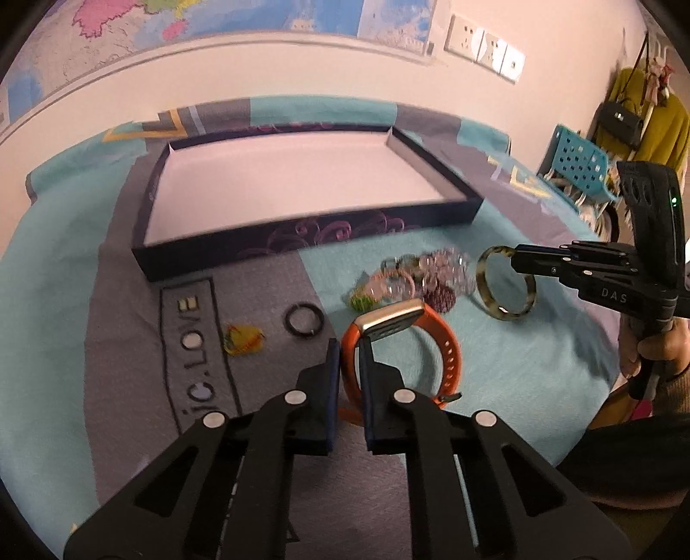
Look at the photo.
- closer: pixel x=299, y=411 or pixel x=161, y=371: Pixel x=299, y=411.
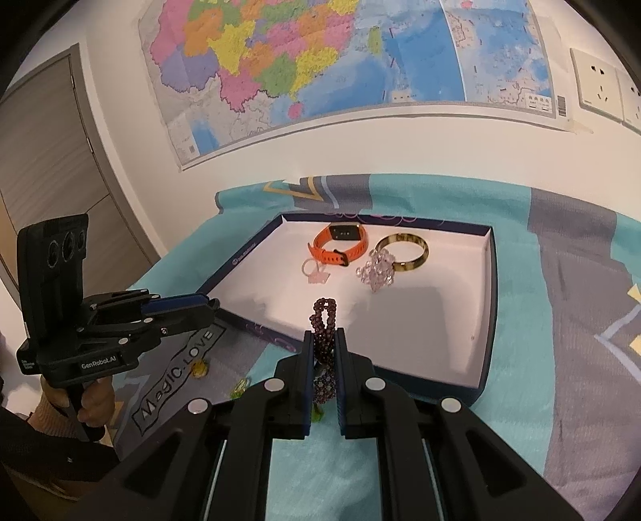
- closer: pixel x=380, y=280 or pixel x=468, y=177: Pixel x=380, y=280.
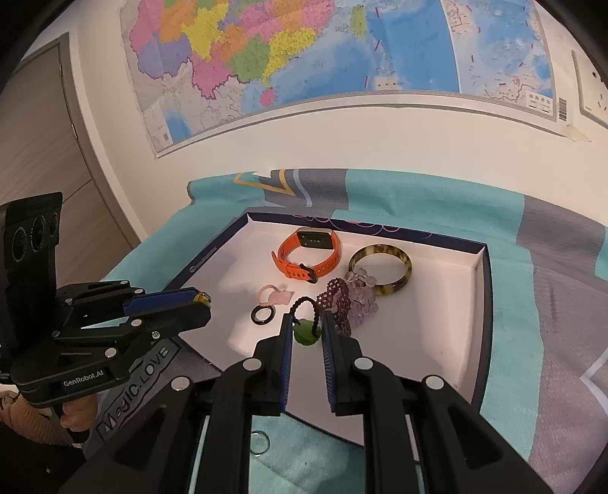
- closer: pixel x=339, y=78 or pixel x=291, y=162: Pixel x=339, y=78.
